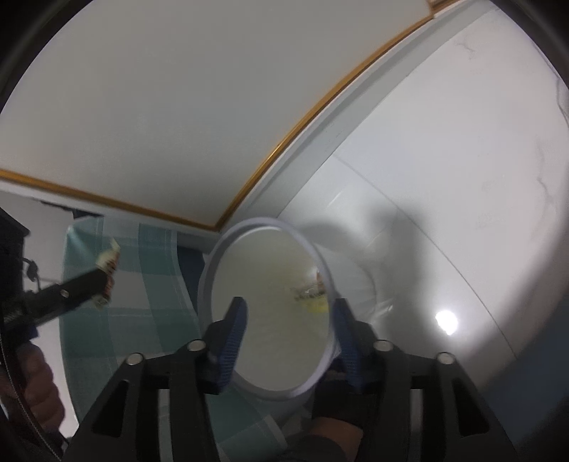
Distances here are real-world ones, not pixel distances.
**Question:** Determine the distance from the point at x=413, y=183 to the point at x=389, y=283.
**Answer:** 166 millimeters

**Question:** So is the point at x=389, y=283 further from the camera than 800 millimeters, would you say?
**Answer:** no

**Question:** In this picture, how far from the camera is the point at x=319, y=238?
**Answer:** 389 millimeters

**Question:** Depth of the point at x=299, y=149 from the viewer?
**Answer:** 349 millimeters

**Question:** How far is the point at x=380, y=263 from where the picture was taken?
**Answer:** 322 millimeters

